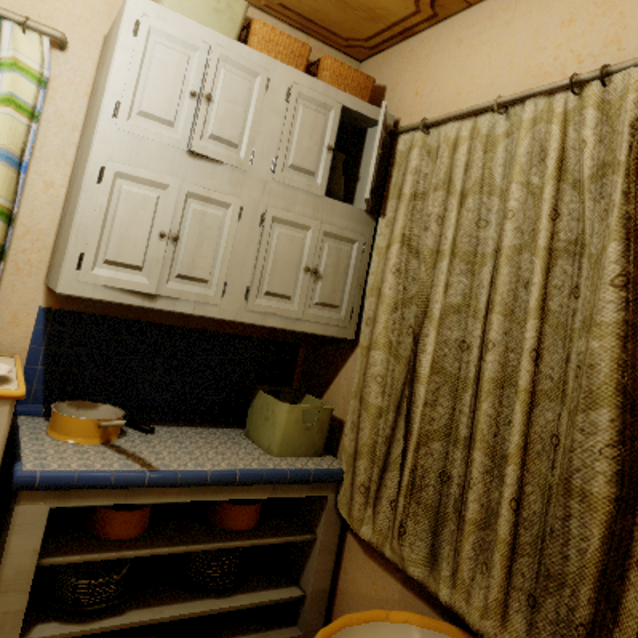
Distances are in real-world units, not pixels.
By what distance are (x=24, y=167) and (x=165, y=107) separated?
65cm

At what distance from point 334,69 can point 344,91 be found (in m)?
0.11

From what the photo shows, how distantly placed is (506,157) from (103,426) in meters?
1.80

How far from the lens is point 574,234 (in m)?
1.54

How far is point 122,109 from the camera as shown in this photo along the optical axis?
69.7 inches

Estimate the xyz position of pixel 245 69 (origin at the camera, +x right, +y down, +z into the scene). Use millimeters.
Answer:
(-301, -1025, 1980)

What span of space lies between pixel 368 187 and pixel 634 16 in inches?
42.8

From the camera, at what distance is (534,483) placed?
5.14ft

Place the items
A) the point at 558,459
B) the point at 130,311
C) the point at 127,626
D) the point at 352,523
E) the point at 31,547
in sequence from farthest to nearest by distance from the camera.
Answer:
the point at 130,311 > the point at 352,523 > the point at 127,626 > the point at 31,547 > the point at 558,459

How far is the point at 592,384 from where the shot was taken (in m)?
1.38

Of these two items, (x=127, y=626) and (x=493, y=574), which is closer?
(x=493, y=574)

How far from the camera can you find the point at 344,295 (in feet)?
7.89

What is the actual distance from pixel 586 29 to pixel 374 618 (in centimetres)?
208

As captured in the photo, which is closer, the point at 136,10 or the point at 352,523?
the point at 136,10

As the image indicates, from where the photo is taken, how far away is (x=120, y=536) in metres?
1.97

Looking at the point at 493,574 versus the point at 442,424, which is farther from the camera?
the point at 442,424

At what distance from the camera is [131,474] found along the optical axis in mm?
1806

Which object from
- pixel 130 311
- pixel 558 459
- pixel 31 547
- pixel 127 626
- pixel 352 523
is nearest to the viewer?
pixel 558 459

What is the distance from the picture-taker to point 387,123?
241 centimetres

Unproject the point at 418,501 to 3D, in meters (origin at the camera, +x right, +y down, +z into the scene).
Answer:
(0.34, 0.62, 1.87)

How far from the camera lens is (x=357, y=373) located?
7.58 ft

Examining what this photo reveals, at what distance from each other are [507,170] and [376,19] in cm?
117

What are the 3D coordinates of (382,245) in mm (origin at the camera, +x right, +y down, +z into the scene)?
(286, -340, 2263)
